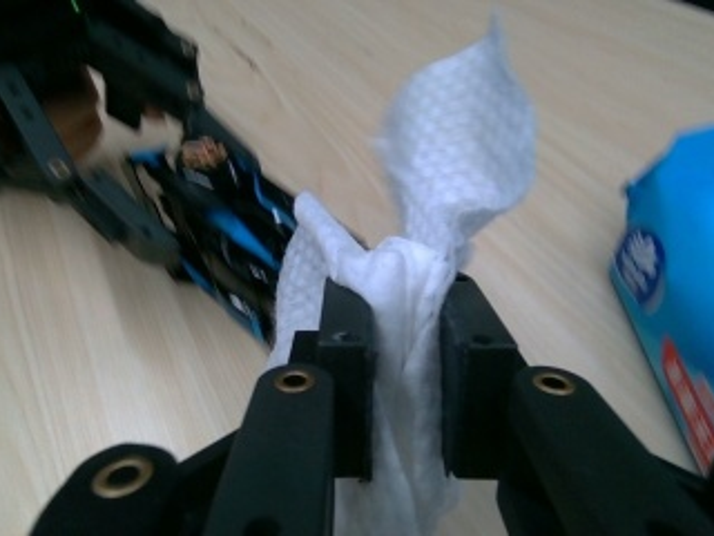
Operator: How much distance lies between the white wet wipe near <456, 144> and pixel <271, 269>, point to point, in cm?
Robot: approx 10cm
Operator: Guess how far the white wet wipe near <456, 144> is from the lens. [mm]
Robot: Approximately 97mm.
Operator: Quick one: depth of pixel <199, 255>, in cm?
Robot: About 19cm.
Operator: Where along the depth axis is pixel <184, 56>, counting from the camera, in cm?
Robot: Somewhere near 21cm.
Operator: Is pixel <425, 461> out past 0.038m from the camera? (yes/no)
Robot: yes
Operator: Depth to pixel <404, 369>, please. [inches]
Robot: Around 3in.
